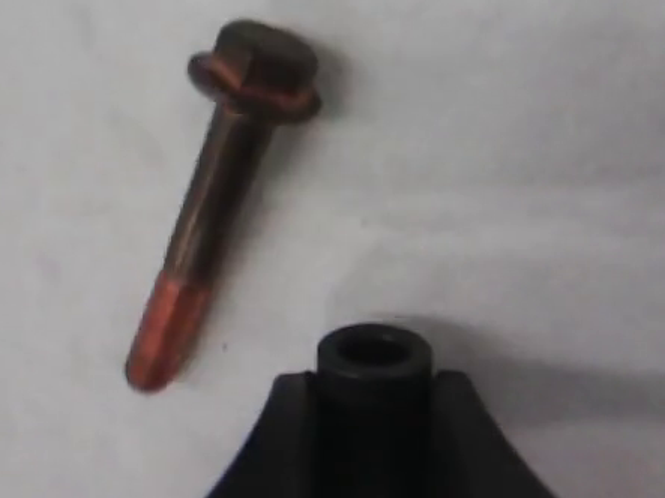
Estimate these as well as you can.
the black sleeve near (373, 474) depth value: 11 cm
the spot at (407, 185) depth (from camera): 12 cm
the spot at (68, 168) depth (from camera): 14 cm
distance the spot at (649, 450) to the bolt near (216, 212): 8 cm
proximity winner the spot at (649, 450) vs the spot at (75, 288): The spot at (649, 450)
